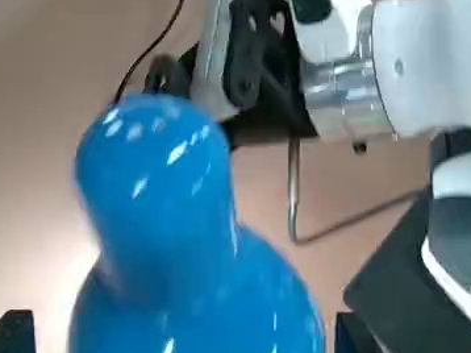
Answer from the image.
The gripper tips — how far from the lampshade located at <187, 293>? approx. 1 cm
